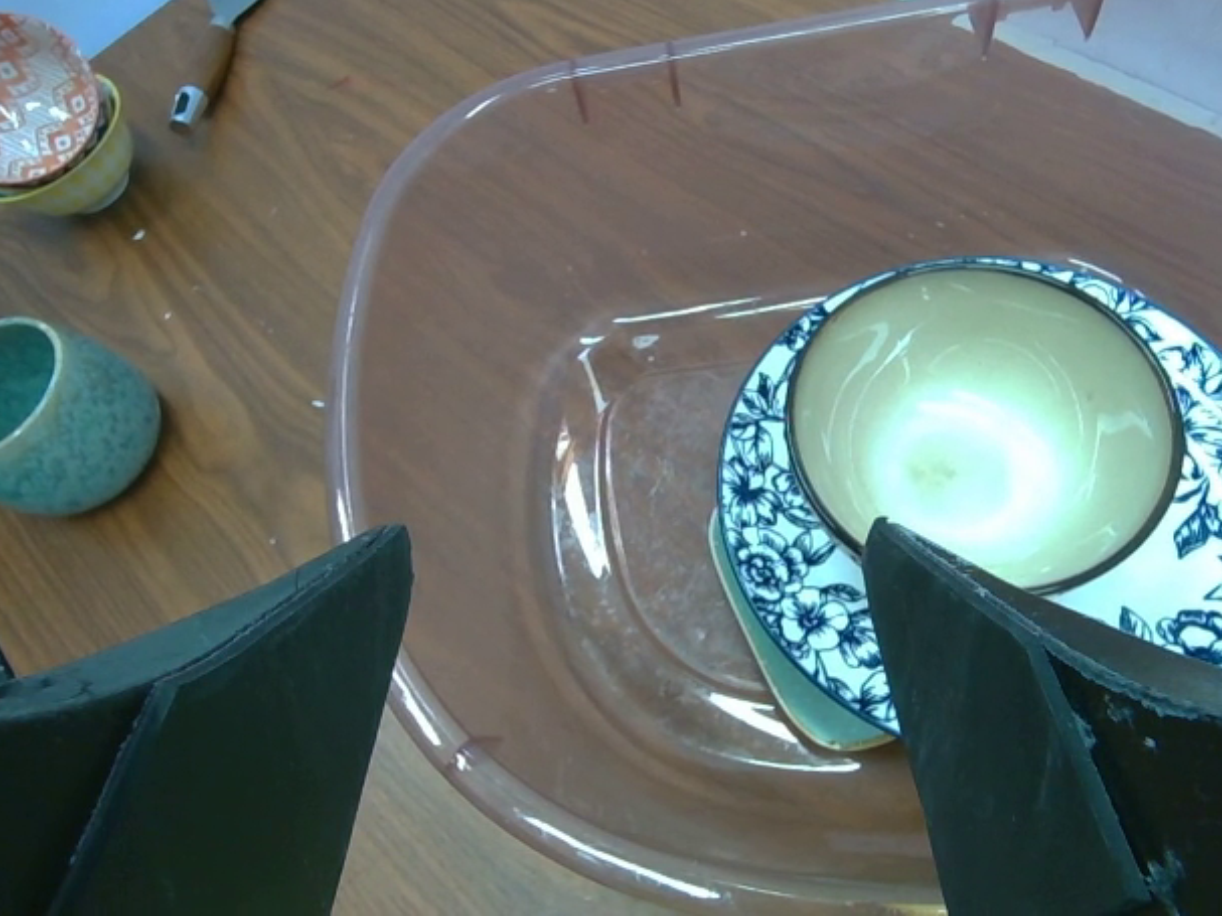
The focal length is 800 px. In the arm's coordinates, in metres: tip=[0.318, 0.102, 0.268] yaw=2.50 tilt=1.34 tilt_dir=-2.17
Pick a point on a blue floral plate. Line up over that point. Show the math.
Blue floral plate: pixel (1192, 588)
Spot straight below the gripper: (727, 719)
Error right in the picture ≈ 0.179 m
Error up in the picture ≈ 0.031 m
Picture right, in the arm's axes = (cos(yaw), sin(yaw)) = (cos(2.50), sin(2.50)) = (-0.801, 0.598)
Picture up, in the arm's axes = (-sin(yaw), cos(yaw)) = (-0.598, -0.801)
Move = error right · picture right + error up · picture up = 0.179 · (-0.801, 0.598) + 0.031 · (-0.598, -0.801) = (-0.162, 0.082) m
Target = tip + move = (0.318, 0.102) + (-0.162, 0.082) = (0.156, 0.184) m
Distance to move = √((-0.162)² + 0.082²) = 0.182 m
Already lined up (within 0.02 m)? 0.182 ≥ 0.02, so no
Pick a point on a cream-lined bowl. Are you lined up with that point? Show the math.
Cream-lined bowl: pixel (973, 403)
Spot straight below the gripper: (727, 719)
Error right in the picture ≈ 0.110 m
Error up in the picture ≈ 0.106 m
Picture right, in the arm's axes = (cos(yaw), sin(yaw)) = (cos(2.50), sin(2.50)) = (-0.801, 0.598)
Picture up, in the arm's axes = (-sin(yaw), cos(yaw)) = (-0.598, -0.801)
Move = error right · picture right + error up · picture up = 0.110 · (-0.801, 0.598) + 0.106 · (-0.598, -0.801) = (-0.151, -0.019) m
Target = tip + move = (0.318, 0.102) + (-0.151, -0.019) = (0.167, 0.083) m
Distance to move = √((-0.151)² + (-0.019)²) = 0.152 m
Lined up (within 0.02 m)? 0.152 ≥ 0.02, so no
